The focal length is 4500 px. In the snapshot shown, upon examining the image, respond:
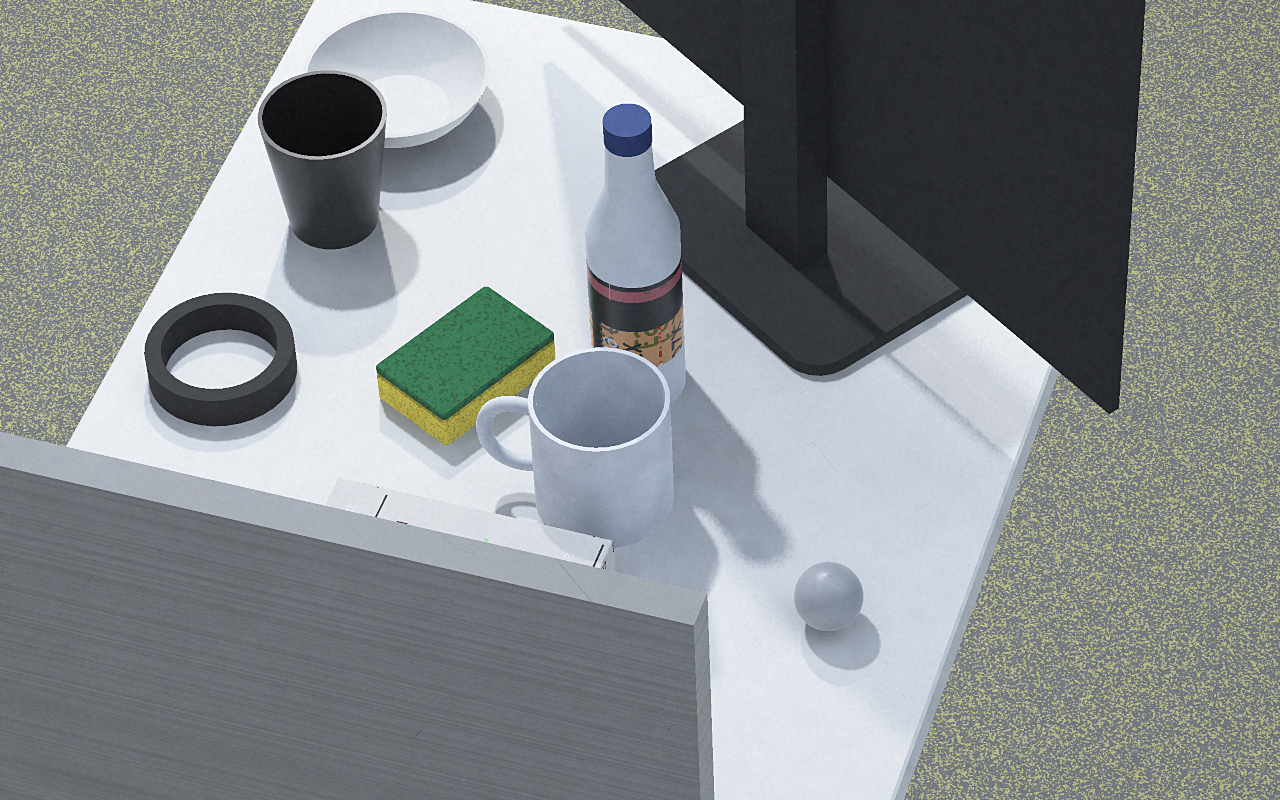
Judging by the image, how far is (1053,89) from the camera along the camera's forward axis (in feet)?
8.676

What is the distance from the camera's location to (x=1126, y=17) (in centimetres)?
254.2

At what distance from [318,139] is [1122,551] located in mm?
943

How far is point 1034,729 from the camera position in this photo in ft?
11.644

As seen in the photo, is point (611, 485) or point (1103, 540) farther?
point (1103, 540)

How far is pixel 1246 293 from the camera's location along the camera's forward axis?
386.8cm

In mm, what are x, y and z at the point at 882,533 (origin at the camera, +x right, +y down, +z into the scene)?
(152, 84, 2820)

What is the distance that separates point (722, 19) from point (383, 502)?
16.00 inches

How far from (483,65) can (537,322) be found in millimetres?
244

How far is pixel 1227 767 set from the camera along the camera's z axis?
3.517 meters

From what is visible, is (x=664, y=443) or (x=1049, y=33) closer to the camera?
(x=1049, y=33)

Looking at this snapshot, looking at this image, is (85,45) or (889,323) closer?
(889,323)

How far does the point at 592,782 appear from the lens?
2113 millimetres

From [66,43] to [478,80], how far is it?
1.142 m

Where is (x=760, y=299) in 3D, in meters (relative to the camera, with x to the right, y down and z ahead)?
(0.079, -0.066, 2.950)

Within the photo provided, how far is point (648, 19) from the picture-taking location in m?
3.028

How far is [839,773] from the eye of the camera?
8.829ft
